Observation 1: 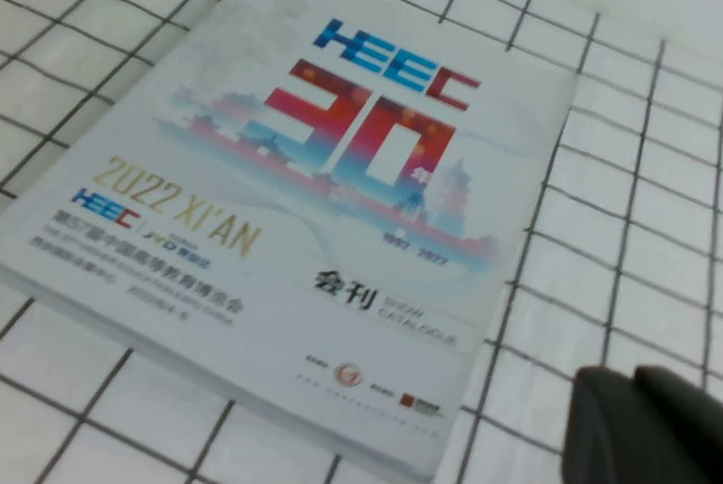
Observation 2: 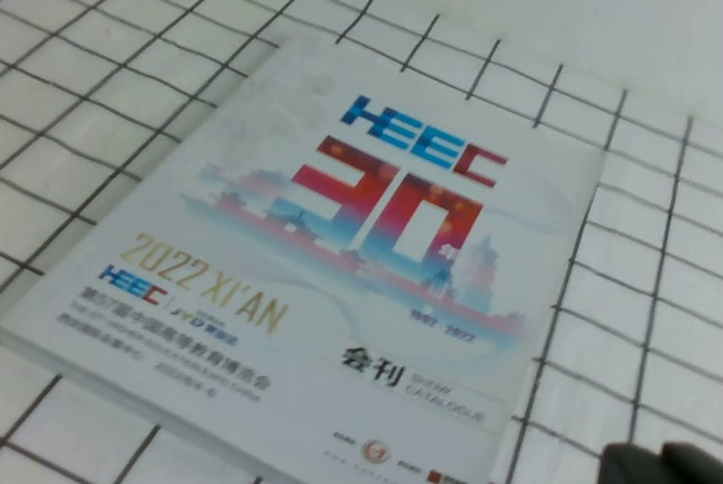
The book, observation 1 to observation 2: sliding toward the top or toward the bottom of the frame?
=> toward the bottom
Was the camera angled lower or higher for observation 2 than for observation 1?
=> higher
